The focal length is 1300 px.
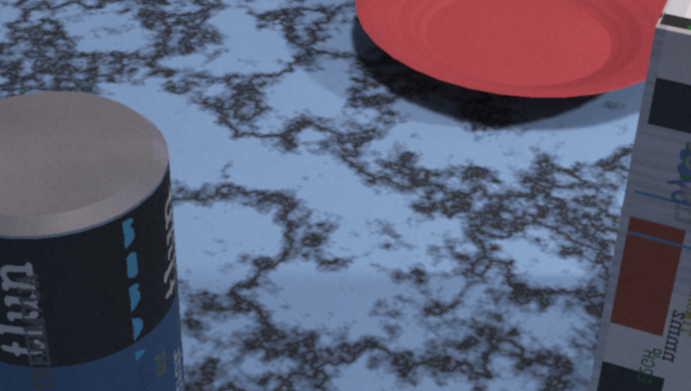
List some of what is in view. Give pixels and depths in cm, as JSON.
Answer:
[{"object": "plate", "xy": [515, 16], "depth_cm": 68.8}]

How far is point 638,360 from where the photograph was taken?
1.263 ft

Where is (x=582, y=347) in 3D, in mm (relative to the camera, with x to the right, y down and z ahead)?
(90, 57, 490)

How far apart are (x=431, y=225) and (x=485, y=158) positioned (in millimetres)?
57

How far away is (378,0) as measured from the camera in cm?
67.2

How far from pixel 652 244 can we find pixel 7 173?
0.19m

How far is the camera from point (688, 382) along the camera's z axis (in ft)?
1.25

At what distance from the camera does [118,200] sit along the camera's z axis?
37.7 centimetres

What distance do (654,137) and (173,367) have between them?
182 mm

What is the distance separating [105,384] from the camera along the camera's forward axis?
1.337ft

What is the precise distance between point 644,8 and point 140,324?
1.235 feet

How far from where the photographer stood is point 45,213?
0.37 meters

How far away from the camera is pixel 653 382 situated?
38.7cm

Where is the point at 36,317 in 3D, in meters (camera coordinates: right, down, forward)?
(-0.091, 0.036, 0.385)

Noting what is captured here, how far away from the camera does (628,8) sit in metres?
0.68
